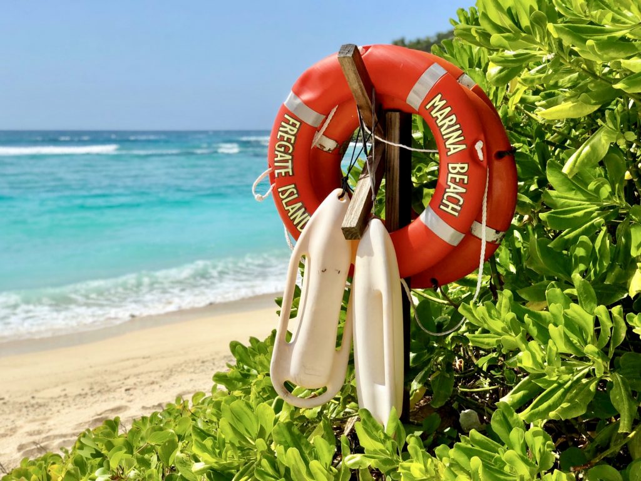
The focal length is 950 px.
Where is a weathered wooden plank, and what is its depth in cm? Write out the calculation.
Position in the image: (400, 212)
Edge pixels: (395, 111), (408, 419)
Span in the image = √((408 - 395)² + (419 - 111)²) = 308 px
True span ≈ 100.4 cm
Depth = focal length × true span / span in the image = 950 × 100.4 / 308 = 309.7 cm
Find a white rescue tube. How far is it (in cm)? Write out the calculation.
Position in the image: (316, 310)
Edge pixels: (302, 406), (333, 190)
Span in the image = √((333 - 302)² + (406 - 190)²) = 218 px
True span ≈ 69.2 cm
Depth = focal length × true span / span in the image = 950 × 69.2 / 218 = 301.6 cm
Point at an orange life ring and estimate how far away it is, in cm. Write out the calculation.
Position in the image: (393, 93)
Edge pixels: (279, 110), (483, 181)
Span in the image = √((483 - 279)² + (181 - 110)²) = 216 px
True span ≈ 69.1 cm
Depth = focal length × true span / span in the image = 950 × 69.1 / 216 = 303.9 cm
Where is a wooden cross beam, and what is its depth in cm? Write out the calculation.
Position in the image: (369, 118)
Edge pixels: (355, 46), (358, 238)
Span in the image = √((358 - 355)² + (238 - 46)²) = 192 px
True span ≈ 60.3 cm
Depth = focal length × true span / span in the image = 950 × 60.3 / 192 = 298.4 cm
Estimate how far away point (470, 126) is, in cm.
292.3
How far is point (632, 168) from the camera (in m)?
2.745
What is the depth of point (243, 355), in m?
3.601
